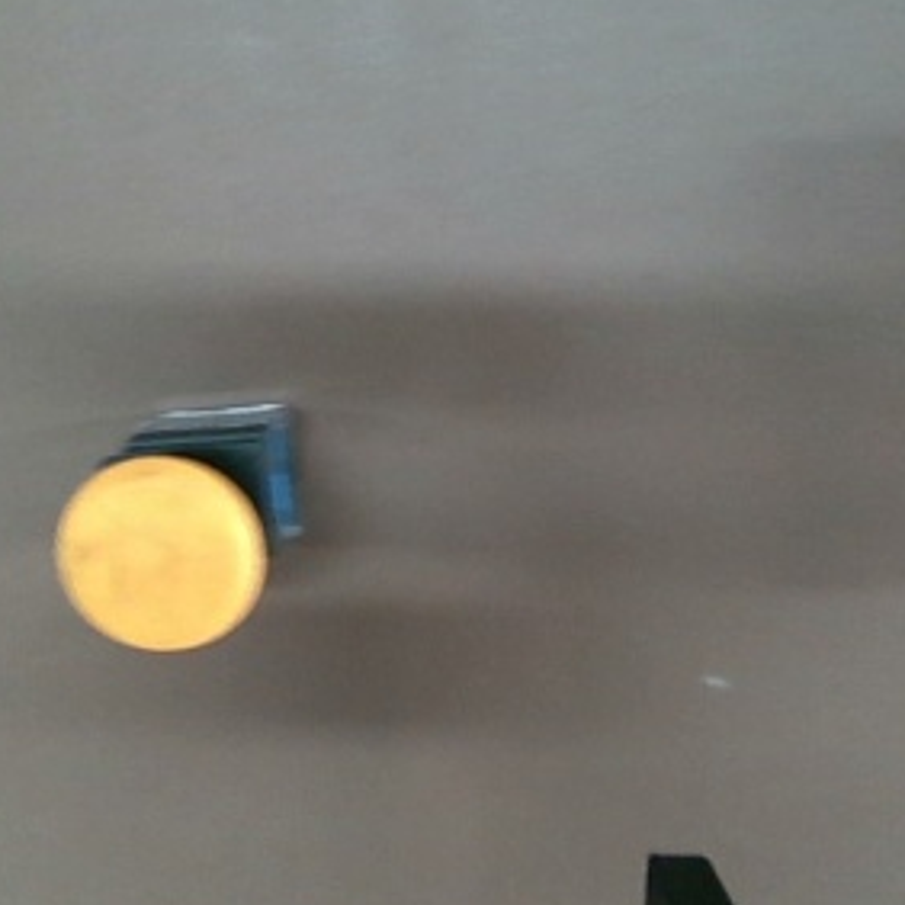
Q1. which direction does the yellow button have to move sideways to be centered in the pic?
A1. Right

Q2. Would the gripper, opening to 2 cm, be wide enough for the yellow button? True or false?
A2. False

